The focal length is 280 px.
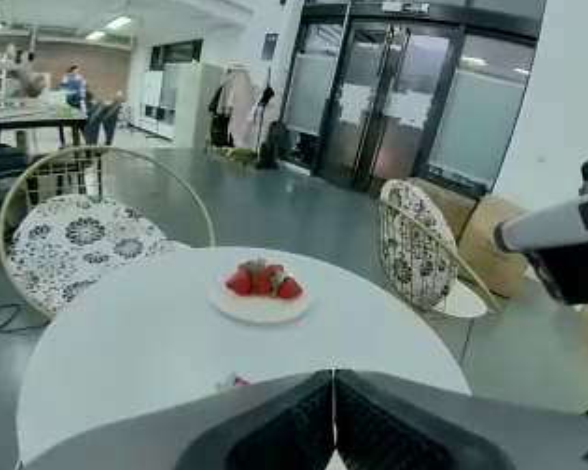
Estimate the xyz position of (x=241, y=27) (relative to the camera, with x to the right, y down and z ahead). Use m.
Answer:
(-0.973, -3.552, 4.201)

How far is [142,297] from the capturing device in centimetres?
34.6

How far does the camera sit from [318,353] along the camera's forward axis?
1.031 feet

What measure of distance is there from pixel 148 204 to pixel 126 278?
2.390 metres

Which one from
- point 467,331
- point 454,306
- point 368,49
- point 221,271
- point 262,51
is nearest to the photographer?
point 221,271

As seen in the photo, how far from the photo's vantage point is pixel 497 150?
274.5cm

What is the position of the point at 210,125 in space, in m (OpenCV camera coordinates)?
(-1.486, -1.892, 4.704)

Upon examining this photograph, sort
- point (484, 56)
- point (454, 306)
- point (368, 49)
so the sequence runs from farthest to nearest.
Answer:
point (368, 49), point (484, 56), point (454, 306)

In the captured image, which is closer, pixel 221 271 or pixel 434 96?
pixel 221 271

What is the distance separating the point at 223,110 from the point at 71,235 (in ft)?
13.593

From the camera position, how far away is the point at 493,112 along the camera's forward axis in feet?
8.757

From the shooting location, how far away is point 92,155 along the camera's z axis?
1.576 metres

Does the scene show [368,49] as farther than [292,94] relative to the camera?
No

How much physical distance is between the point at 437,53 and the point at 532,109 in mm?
1400

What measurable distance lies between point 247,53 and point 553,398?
5559 mm

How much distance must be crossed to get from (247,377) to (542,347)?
2.116 meters

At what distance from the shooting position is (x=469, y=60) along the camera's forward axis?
267.7 cm

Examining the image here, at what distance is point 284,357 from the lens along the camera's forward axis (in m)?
0.302

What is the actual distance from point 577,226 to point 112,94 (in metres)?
7.131

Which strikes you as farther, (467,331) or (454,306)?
(467,331)

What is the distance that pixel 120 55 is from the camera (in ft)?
16.118

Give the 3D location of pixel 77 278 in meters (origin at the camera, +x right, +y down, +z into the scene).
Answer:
(-0.496, 0.099, 0.570)

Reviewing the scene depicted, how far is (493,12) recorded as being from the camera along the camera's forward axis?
2237 mm
